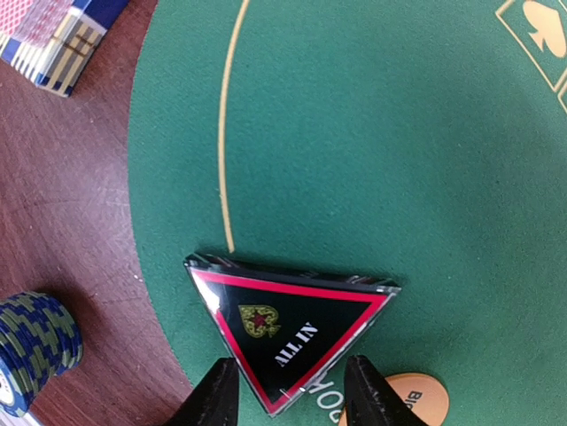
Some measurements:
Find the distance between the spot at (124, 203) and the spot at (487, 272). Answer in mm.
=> 139 millimetres or so.
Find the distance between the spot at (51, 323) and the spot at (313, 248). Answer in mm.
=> 112 millimetres or so.
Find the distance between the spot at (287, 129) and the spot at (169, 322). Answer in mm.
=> 81 millimetres or so.
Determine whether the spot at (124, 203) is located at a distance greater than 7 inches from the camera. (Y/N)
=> N
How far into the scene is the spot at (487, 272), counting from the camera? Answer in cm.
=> The spot at (487, 272) sits about 9.6 centimetres away.
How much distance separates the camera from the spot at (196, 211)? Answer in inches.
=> Its depth is about 3.8 inches.
